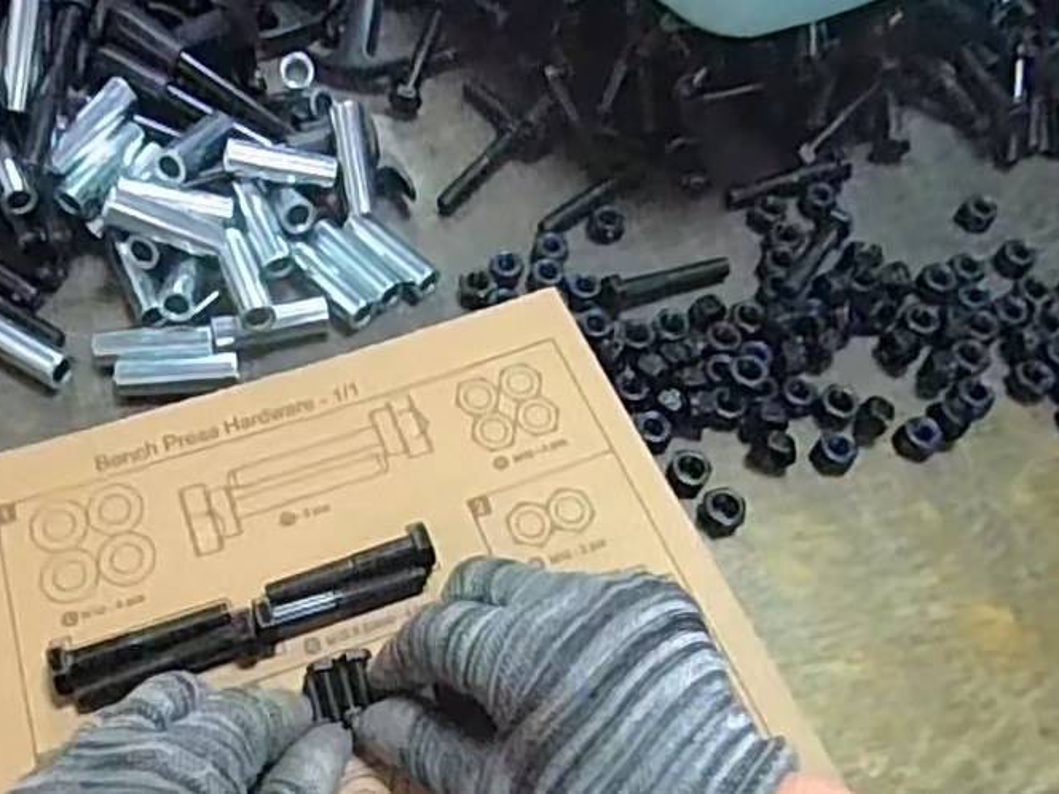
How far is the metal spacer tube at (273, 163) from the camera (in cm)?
46.4
